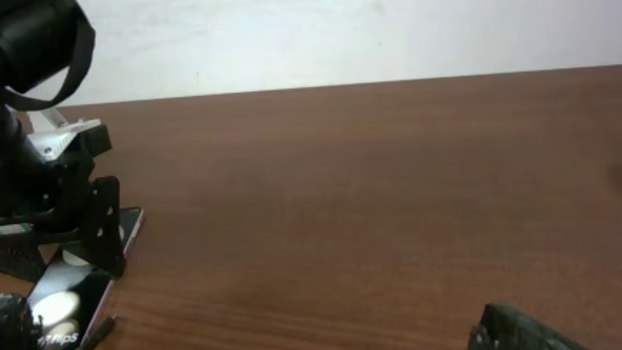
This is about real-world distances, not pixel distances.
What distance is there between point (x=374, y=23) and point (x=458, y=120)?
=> 16.7 cm.
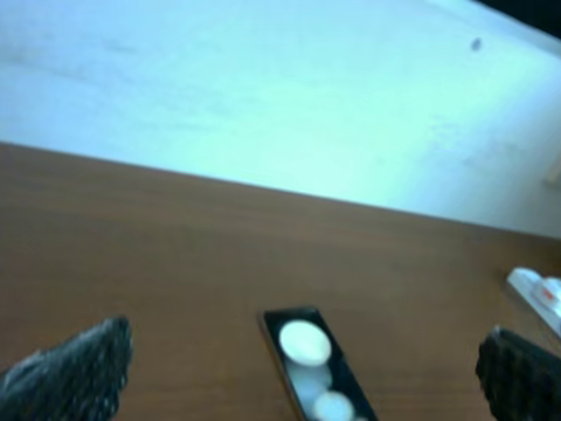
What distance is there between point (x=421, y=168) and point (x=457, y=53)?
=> 21.5 cm.
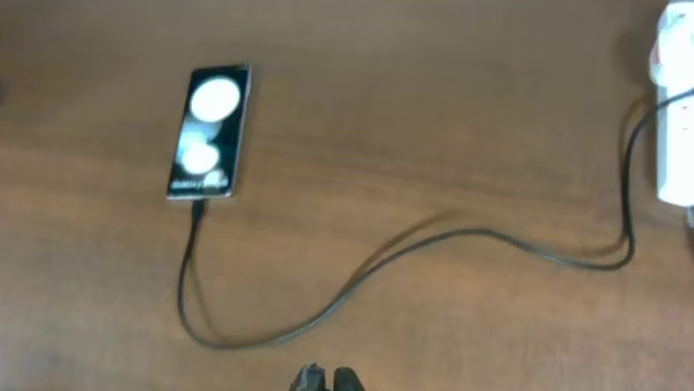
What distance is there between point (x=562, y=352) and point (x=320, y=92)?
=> 33.9 cm.
